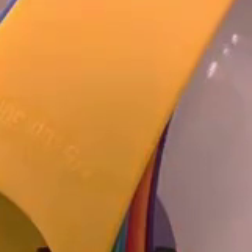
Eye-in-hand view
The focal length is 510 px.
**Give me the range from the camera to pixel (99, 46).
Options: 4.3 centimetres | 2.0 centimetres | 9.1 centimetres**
9.1 centimetres

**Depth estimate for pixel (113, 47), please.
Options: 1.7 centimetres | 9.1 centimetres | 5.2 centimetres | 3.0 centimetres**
9.1 centimetres

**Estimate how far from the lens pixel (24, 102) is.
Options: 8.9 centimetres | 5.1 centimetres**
8.9 centimetres

